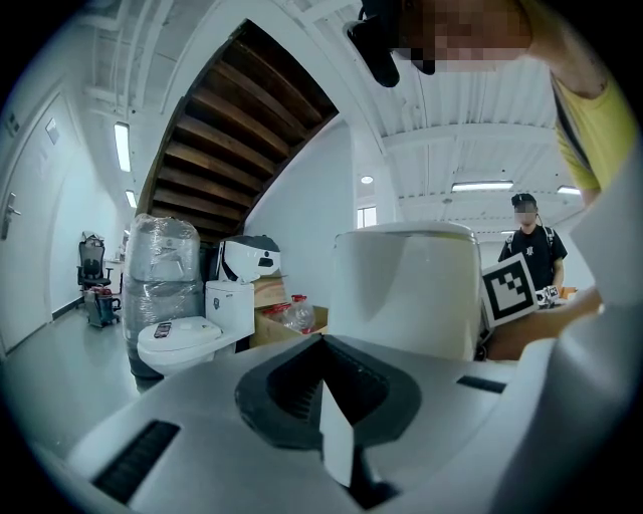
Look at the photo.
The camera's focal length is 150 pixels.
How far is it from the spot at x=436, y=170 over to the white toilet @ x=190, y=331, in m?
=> 3.64m
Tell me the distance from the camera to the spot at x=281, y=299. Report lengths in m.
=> 1.17m
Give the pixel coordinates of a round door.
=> not visible
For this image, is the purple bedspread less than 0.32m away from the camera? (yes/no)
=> not in the image
